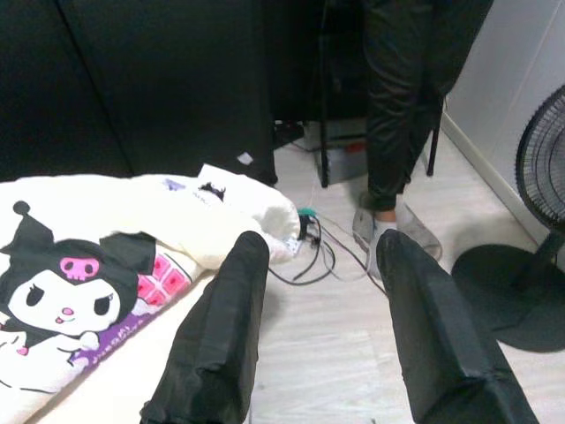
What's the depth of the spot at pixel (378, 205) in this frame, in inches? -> Somewhere near 40.5 inches.
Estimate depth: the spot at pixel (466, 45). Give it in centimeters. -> Around 82.8 centimeters.
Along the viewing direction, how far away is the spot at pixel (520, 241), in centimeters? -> Depth: 108.9 centimeters.
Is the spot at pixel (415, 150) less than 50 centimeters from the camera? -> no
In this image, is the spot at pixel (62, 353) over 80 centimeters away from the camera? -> no
